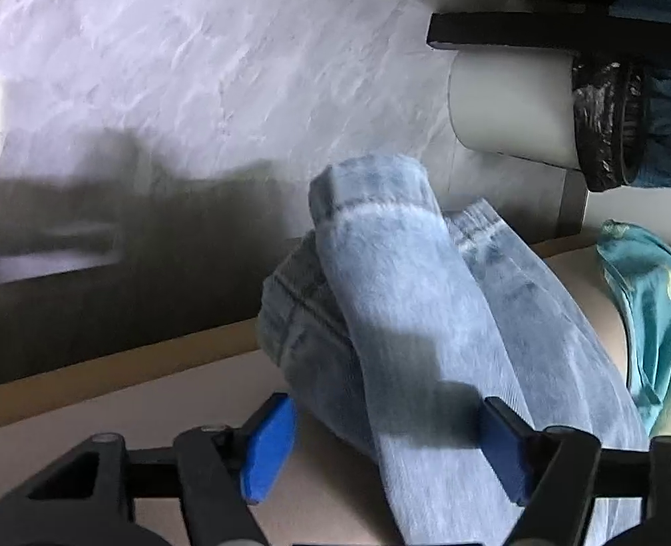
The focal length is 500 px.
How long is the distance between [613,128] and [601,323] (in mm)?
308

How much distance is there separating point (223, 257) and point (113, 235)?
0.410ft

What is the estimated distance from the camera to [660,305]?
0.460 meters

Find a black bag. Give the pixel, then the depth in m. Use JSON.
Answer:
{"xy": [582, 120], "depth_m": 0.545}

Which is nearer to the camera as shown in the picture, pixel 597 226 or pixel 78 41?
pixel 78 41

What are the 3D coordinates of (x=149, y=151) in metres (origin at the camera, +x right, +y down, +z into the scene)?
(-0.163, -0.106, 0.401)

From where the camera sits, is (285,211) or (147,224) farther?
(285,211)

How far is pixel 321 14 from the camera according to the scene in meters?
0.490

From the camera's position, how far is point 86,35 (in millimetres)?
326

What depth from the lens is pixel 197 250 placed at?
18.31 inches

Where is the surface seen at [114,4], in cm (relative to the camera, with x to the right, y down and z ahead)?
(-18.5, -21.8, 33.3)

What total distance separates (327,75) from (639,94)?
19.37 inches

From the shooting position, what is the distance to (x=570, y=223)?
1193 millimetres

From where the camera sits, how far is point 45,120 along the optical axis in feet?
1.066

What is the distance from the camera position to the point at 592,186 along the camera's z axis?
0.618 meters

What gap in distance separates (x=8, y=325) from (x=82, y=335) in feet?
0.233

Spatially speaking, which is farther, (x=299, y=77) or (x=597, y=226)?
(x=597, y=226)

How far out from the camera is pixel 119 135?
0.377 metres
